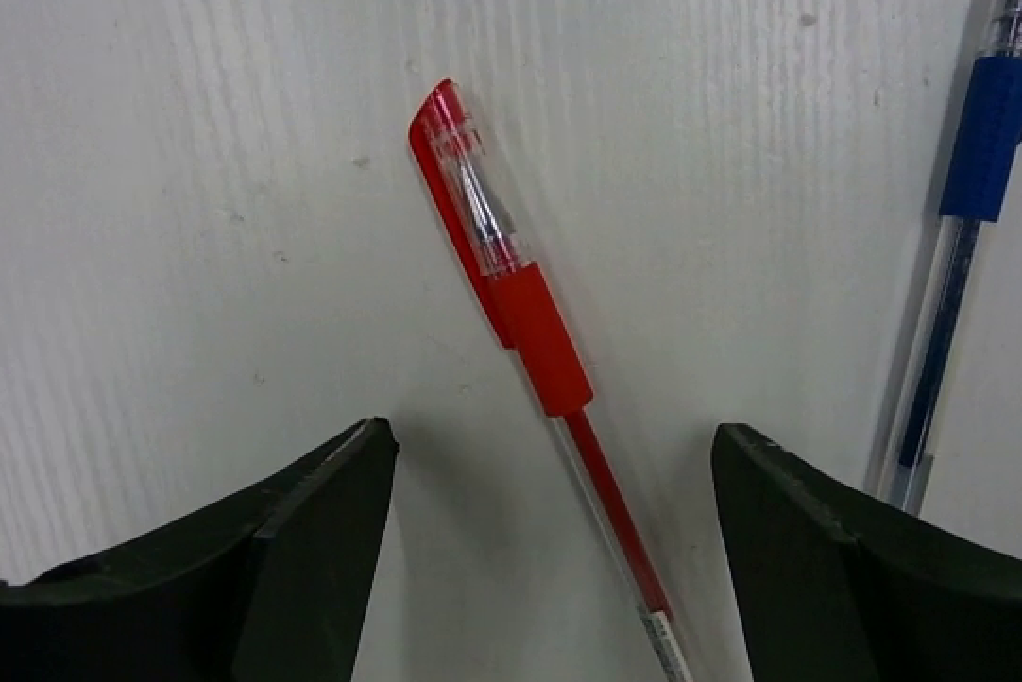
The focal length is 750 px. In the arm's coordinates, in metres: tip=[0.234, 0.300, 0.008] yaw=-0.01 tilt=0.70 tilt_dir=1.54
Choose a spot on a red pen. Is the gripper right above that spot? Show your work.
Red pen: at (565, 393)
Where the gripper would land: (549, 433)
Offset right in the picture: about 0.004 m
Offset up in the picture: about 0.010 m
Picture right, in the arm's axes = (cos(yaw), sin(yaw)) = (cos(-0.01), sin(-0.01)) = (1.000, -0.010)
Picture up, in the arm's axes = (-sin(yaw), cos(yaw)) = (0.010, 1.000)
Move = offset right * picture right + offset up * picture up = 0.004 * (1.000, -0.010) + 0.010 * (0.010, 1.000) = (0.004, 0.010) m
Goal = tip + move = (0.234, 0.300) + (0.004, 0.010) = (0.238, 0.310) m
Distance to move = sqrt(0.004^2 + 0.010^2) = 0.011 m
Lined up (within 0.02 m)? 0.011 < 0.02, so yes
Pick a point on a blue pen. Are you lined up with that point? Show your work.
Blue pen: at (971, 204)
Where the gripper would land: (549, 433)
Offset right in the picture: about 0.079 m
Offset up in the picture: about 0.045 m
Picture right, in the arm's axes = (cos(yaw), sin(yaw)) = (cos(-0.01), sin(-0.01)) = (1.000, -0.010)
Picture up, in the arm's axes = (-sin(yaw), cos(yaw)) = (0.010, 1.000)
Move = offset right * picture right + offset up * picture up = 0.079 * (1.000, -0.010) + 0.045 * (0.010, 1.000) = (0.079, 0.044) m
Goal = tip + move = (0.234, 0.300) + (0.079, 0.044) = (0.313, 0.344) m
Distance to move = sqrt(0.079^2 + 0.044^2) = 0.090 m
Lined up (within 0.02 m)? 0.090 >= 0.02, so no
